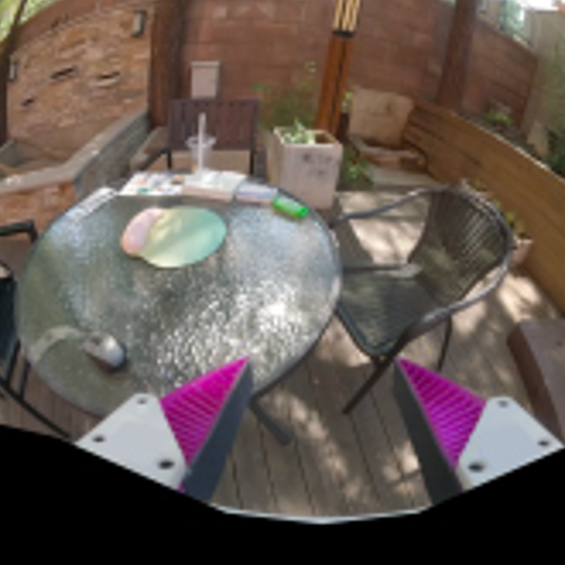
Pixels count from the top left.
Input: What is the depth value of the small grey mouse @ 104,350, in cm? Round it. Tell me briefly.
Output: The small grey mouse @ 104,350 is at a depth of 38 centimeters.
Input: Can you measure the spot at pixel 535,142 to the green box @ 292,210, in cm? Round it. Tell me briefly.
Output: The spot at pixel 535,142 and the green box @ 292,210 sit about 388 centimeters from each other.
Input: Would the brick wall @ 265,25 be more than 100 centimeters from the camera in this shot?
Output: Yes
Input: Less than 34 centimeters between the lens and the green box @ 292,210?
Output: No
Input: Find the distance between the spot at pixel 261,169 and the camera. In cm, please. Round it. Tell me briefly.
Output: The camera is separated from the spot at pixel 261,169 by 238 centimeters.
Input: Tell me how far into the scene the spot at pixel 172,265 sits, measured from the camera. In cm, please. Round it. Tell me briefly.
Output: The spot at pixel 172,265 sits 57 centimeters from the camera.
